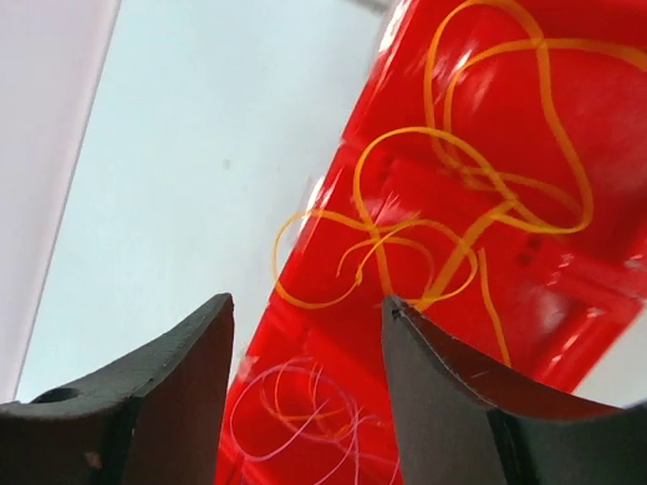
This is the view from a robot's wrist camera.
Next, the distance between pixel (82, 304) and pixel (115, 282).
[A] 86 mm
[B] 122 mm
[C] 173 mm
[D] 61 mm
[A] 86 mm
In this picture, how far from the camera is pixel (82, 304)?
[A] 300 mm
[B] 144 mm
[C] 1301 mm
[D] 625 mm
[D] 625 mm
Would you say pixel (168, 469) sits under 55 mm away from the camera?
[A] No
[B] Yes
[A] No
Is pixel (616, 398) at a shallower depth than pixel (115, 282)?
[A] No
[B] Yes
[B] Yes
Distance of pixel (85, 158) from the lens?
[A] 2877 mm
[B] 595 mm
[C] 271 mm
[D] 1309 mm
[B] 595 mm
Checking: how far is pixel (4, 465) from my camera right now?
[A] 344 mm
[B] 86 mm
[C] 43 mm
[D] 172 mm
[C] 43 mm
Find the depth of pixel (271, 363).
[A] 346 mm
[B] 180 mm
[A] 346 mm
Determine the distance from pixel (271, 363) to pixel (85, 158).
[A] 407 mm
[B] 824 mm
[A] 407 mm
